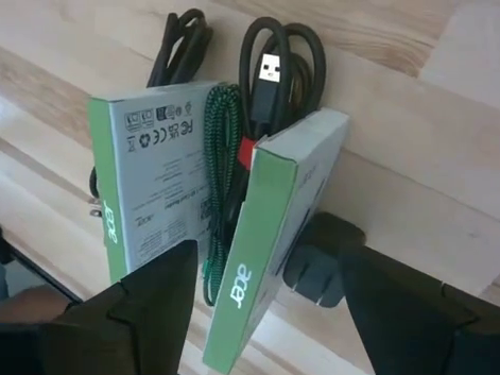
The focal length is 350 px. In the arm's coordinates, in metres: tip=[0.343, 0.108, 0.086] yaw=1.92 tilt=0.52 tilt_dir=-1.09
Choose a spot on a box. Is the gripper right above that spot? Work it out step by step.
Box: at (144, 122)
Where the gripper would land: (290, 227)
Error right in the picture ≈ -0.074 m
Error up in the picture ≈ 0.027 m
Picture right, in the arm's axes = (cos(yaw), sin(yaw)) = (cos(1.92), sin(1.92)) = (-0.342, 0.940)
Picture up, in the arm's axes = (-sin(yaw), cos(yaw)) = (-0.940, -0.342)
Move = error right * picture right + error up * picture up = -0.074 * (-0.342, 0.940) + 0.027 * (-0.940, -0.342) = (0.000, -0.079) m
Target = tip + move = (0.343, 0.108) + (0.000, -0.079) = (0.343, 0.029) m
Distance to move = sqrt(0.000^2 + (-0.079)^2) = 0.079 m
Lined up (within 0.02 m)? 0.079 >= 0.02, so no
